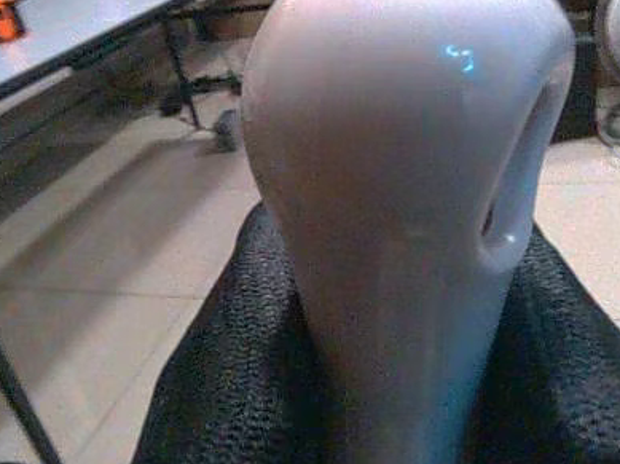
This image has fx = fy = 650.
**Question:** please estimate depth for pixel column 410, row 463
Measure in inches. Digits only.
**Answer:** 2.8

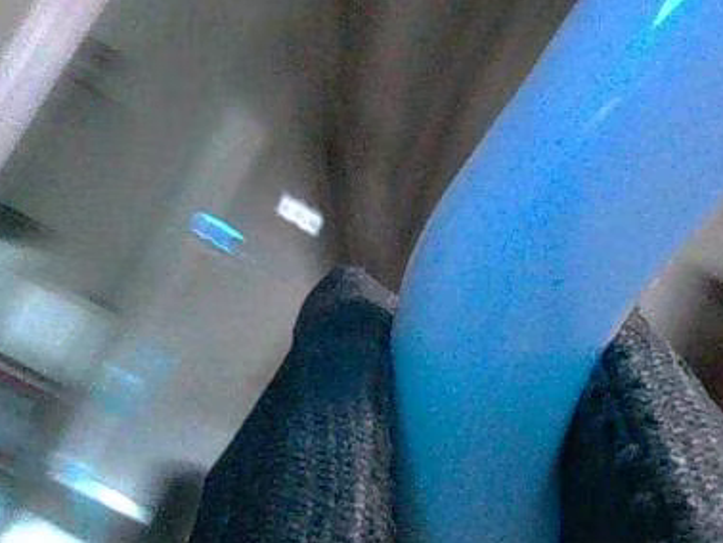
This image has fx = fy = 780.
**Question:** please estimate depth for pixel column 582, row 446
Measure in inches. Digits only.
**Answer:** 2.7

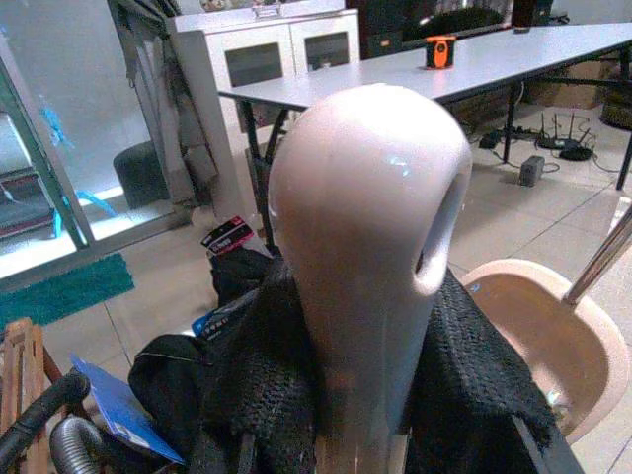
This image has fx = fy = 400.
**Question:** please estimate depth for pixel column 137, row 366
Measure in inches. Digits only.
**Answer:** 28.1

